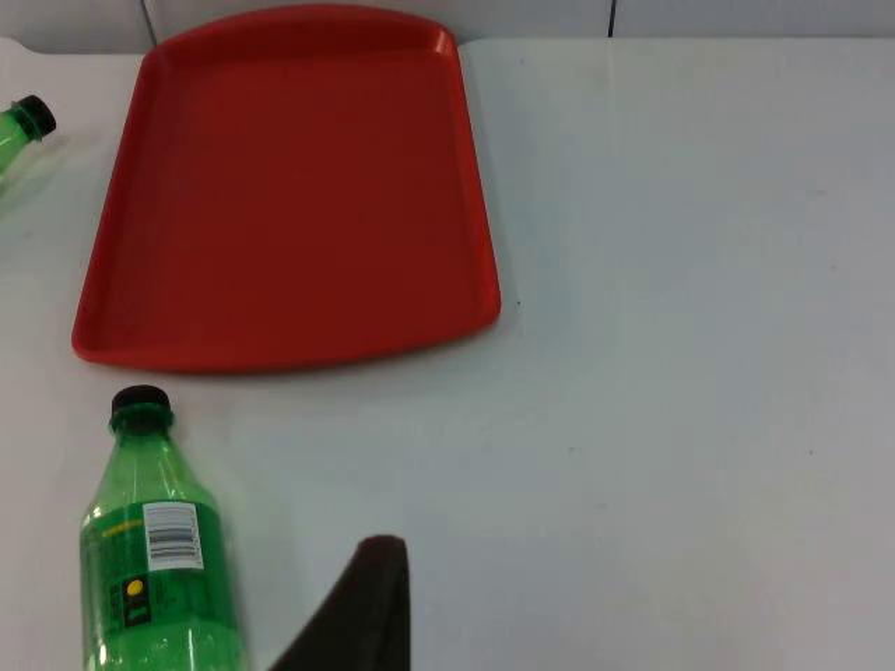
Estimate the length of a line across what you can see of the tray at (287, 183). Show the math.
True span: about 26.0 cm
Edges: (104, 211), (477, 165)
Span in the image = sqrt((477 - 104)^2 + (211 - 165)^2) = 376 px
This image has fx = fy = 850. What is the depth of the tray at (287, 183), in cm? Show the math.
Depth = focal length * true span / span in the image = 850 * 26.0 / 376 = 58.8 cm
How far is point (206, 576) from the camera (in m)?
0.377
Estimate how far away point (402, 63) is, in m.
0.713
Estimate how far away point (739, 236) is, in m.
0.565
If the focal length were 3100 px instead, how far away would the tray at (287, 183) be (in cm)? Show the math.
Depth = focal length * true span / span in the image = 3100 * 26.0 / 376 = 214.4 cm
